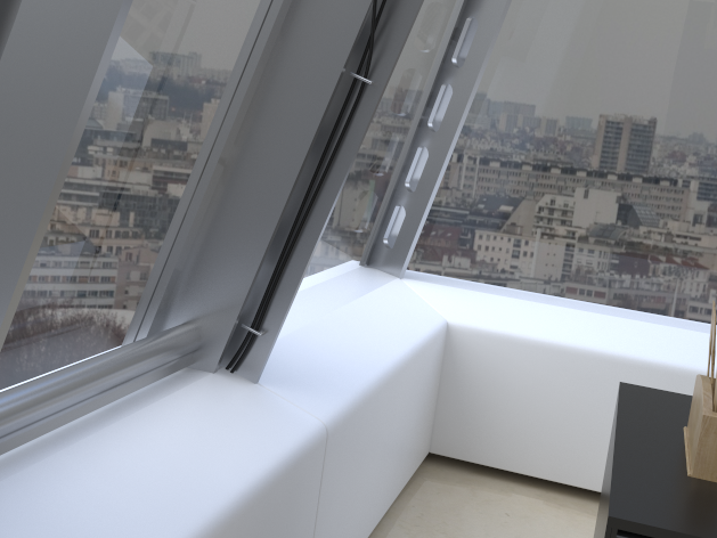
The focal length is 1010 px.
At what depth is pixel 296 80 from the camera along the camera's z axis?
98.1 inches

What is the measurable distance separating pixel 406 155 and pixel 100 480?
287 centimetres

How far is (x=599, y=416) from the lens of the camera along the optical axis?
4.17 m

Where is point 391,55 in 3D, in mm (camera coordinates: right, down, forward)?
(82, -533, 2505)

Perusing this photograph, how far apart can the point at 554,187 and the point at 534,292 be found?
1.72ft

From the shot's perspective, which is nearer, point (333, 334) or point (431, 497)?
point (333, 334)

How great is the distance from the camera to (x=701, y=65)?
4.10 m

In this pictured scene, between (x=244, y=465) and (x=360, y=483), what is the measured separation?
39.0 inches

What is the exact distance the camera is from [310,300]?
3814 mm

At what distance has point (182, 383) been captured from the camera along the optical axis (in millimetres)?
2509

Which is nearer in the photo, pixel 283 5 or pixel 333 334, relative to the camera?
pixel 283 5

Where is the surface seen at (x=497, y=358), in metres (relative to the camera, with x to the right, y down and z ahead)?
(0.58, 0.37, 4.26)

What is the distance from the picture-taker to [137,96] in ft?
6.64

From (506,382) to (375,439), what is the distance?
3.73 ft

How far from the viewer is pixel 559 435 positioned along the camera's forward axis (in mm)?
4220

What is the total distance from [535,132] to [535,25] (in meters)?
0.47

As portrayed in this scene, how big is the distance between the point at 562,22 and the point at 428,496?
202 cm

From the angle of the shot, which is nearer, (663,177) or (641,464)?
(641,464)

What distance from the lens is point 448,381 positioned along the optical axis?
4.33 meters

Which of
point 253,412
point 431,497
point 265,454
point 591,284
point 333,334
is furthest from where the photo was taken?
point 591,284

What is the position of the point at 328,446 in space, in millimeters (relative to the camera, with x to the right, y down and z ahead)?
(-79, 471, 2710)

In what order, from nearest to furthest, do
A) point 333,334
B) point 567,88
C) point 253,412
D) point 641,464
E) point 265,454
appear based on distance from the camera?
point 641,464
point 265,454
point 253,412
point 333,334
point 567,88

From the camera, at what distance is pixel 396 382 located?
11.3ft
